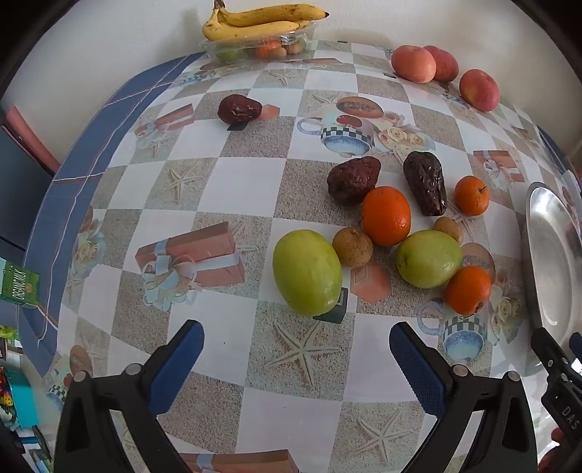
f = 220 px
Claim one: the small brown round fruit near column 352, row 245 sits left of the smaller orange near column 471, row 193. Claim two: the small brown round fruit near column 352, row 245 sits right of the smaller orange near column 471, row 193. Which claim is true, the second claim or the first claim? the first claim
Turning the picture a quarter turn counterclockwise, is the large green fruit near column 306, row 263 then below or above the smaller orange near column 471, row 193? below
